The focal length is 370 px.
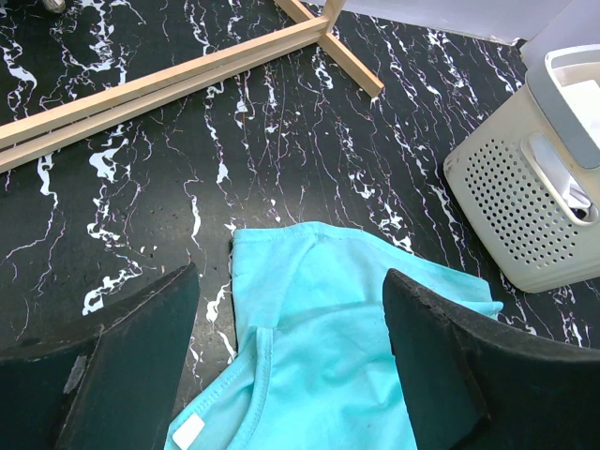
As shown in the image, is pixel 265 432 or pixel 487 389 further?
pixel 265 432

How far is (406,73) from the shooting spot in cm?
64.3

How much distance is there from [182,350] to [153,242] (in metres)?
0.26

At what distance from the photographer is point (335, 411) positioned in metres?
0.34

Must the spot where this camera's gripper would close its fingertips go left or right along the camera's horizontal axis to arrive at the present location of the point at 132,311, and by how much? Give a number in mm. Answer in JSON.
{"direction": "left", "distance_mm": 40}

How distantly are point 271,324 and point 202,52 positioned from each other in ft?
1.25

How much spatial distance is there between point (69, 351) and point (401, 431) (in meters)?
0.34

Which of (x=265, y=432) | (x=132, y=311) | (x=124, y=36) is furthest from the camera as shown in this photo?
(x=124, y=36)

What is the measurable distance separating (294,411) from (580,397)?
0.31m

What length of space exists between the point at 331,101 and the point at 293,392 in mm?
403

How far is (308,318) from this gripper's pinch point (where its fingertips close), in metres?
0.21

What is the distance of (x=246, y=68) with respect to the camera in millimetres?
509

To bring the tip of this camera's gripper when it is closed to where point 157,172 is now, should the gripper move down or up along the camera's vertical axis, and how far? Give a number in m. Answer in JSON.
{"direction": "up", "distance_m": 0.080}

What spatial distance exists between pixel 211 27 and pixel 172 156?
237 millimetres

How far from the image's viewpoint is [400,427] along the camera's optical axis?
1.080 feet

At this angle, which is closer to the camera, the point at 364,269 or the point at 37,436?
the point at 37,436

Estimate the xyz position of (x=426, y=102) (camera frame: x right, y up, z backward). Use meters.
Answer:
(0.227, 0.214, -0.626)

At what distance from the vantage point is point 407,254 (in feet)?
1.52

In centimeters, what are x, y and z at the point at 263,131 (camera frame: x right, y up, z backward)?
(-3.8, 12.4, -47.7)

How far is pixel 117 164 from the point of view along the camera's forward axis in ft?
1.28

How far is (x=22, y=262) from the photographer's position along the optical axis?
1.049ft

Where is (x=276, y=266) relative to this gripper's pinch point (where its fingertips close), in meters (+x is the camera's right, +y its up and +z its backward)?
(-0.016, -0.021, -0.230)

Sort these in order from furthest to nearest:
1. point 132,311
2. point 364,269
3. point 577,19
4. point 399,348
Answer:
point 577,19
point 364,269
point 399,348
point 132,311

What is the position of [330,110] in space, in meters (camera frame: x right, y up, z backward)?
(0.054, 0.171, -0.536)

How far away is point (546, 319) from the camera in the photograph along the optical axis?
50.4 centimetres

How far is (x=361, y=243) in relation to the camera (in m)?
0.43
